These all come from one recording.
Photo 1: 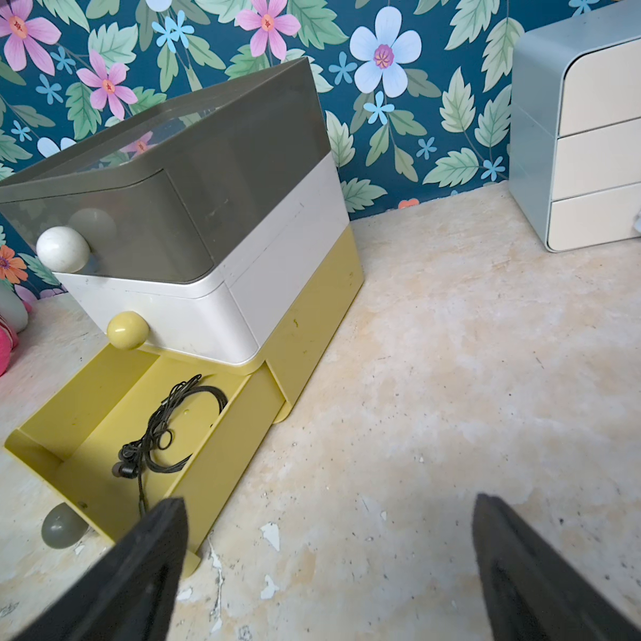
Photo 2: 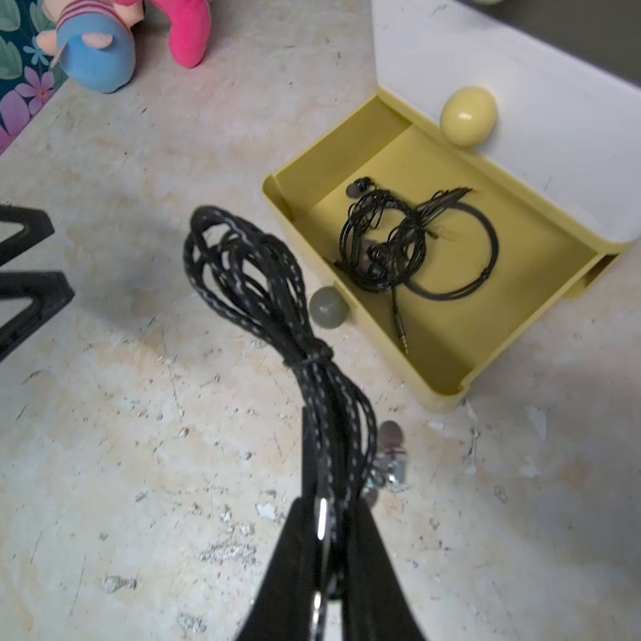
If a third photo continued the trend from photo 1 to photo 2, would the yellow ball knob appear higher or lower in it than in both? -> higher
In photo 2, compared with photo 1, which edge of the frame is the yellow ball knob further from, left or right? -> left
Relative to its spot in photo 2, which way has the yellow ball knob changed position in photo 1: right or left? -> left
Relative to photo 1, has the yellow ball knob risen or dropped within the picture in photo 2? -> risen
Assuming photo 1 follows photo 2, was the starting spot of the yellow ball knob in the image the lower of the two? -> no
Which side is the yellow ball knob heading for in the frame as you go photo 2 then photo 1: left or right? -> left
